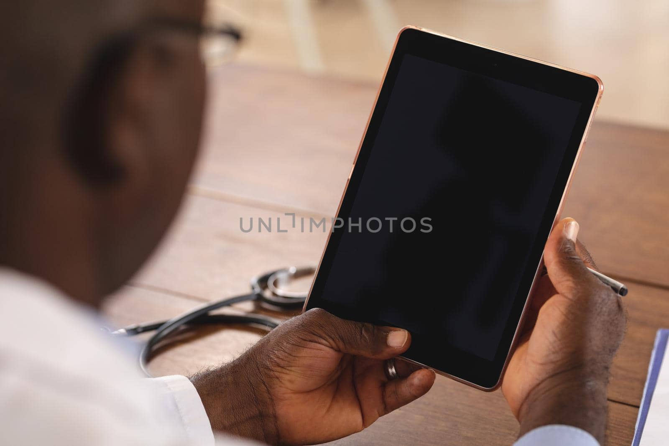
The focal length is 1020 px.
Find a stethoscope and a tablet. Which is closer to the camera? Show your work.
Stethoscope: pixel (202, 312), depth ~ 77.4 cm
Tablet: pixel (454, 200), depth ~ 70.0 cm
Comparison: 70.0 < 77.4
Closer to the camera: tablet
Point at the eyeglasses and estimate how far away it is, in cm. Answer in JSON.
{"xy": [207, 36], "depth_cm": 54.5}
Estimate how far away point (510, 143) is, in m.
0.691
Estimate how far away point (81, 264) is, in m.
0.518
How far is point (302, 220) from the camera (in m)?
0.893
